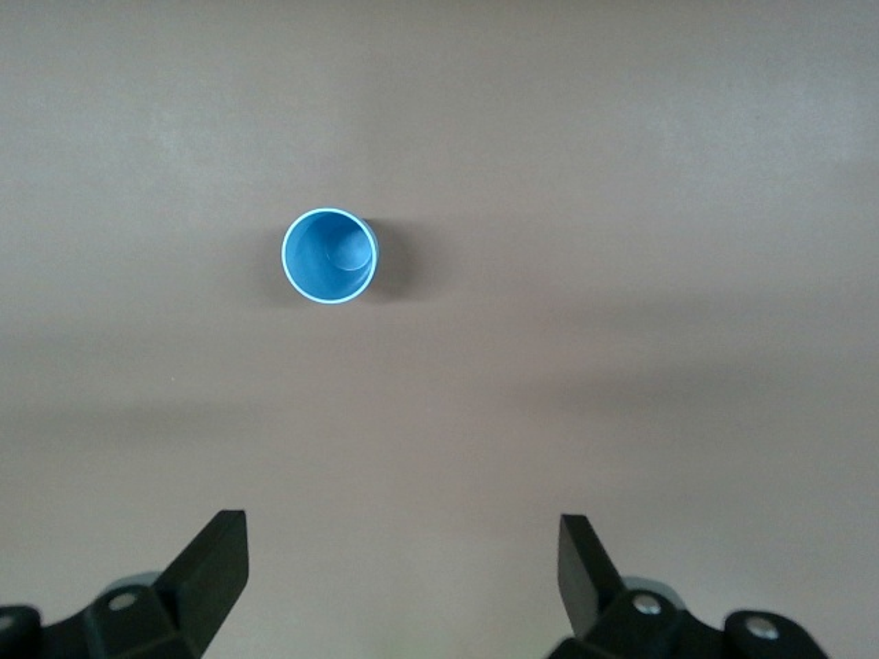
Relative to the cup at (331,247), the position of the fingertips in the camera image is lower.
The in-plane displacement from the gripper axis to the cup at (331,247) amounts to 9.9 cm to the left and 10.0 cm up.
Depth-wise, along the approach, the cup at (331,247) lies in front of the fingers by 39.2 cm.
